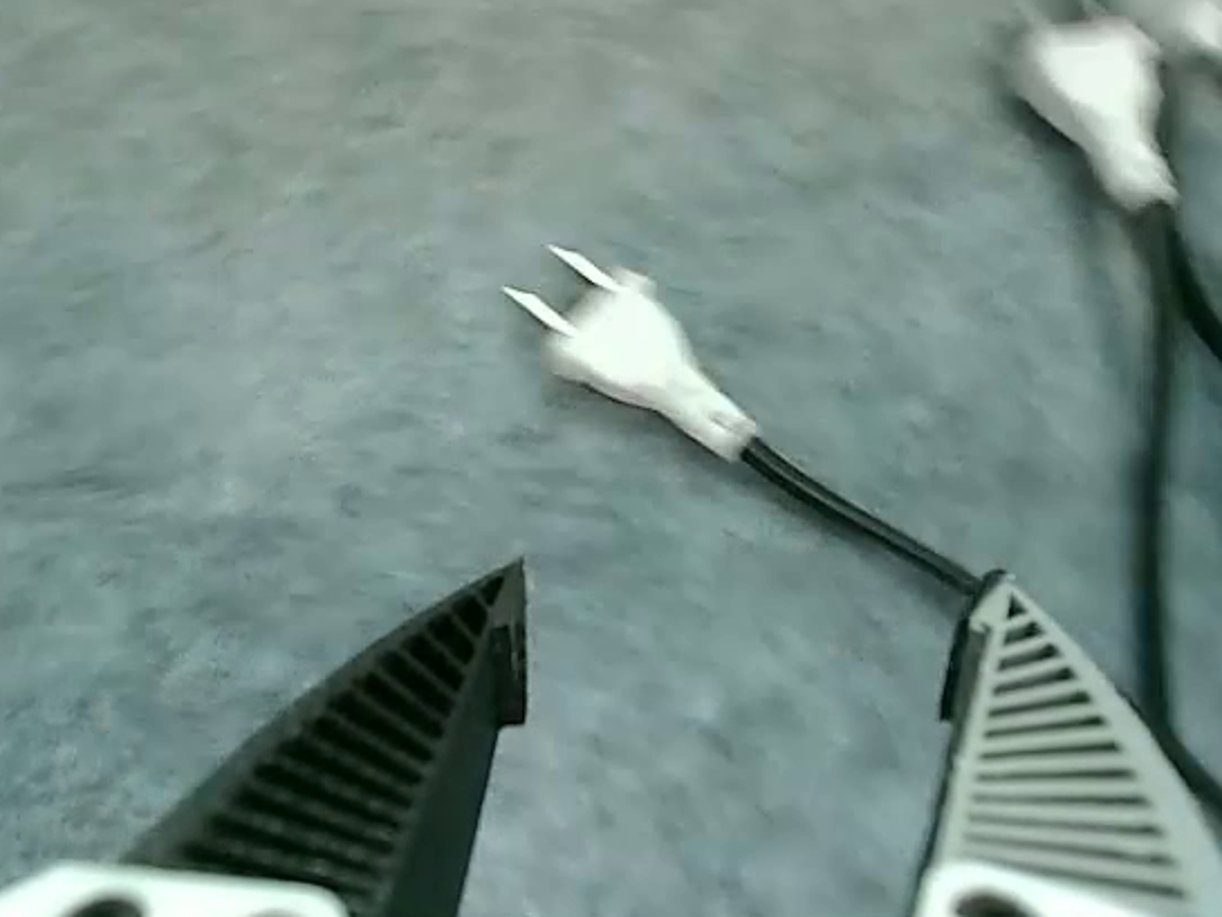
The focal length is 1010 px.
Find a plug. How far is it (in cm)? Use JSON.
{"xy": [617, 344], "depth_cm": 19.2}
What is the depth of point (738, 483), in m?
0.192
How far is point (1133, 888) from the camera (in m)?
0.077
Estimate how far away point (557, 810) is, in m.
0.176
